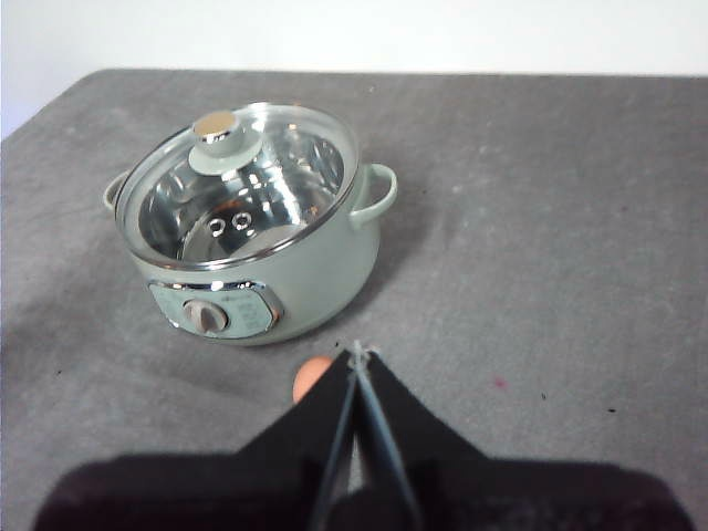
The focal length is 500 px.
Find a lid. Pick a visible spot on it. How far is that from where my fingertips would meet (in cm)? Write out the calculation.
Where the fingertips would meet: pixel (362, 360), depth: about 13.4 cm
Lid: pixel (247, 179), depth: about 53.9 cm
Forward = object depth - fingertip depth = 53.9 - 13.4 = 40.5 cm
Right of the fingertips: about -12.5 cm
Down from the fingertips: about -11.7 cm
Straight-line distance = sqrt(forward^2 + right^2 + down^2) = sqrt(40.5^2 + (-12.5)^2 + (-11.7)^2) = 44.0 cm
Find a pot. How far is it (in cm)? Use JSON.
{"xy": [247, 218], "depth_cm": 56.1}
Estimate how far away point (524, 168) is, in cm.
61.4
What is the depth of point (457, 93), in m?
0.747
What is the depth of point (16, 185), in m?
0.780
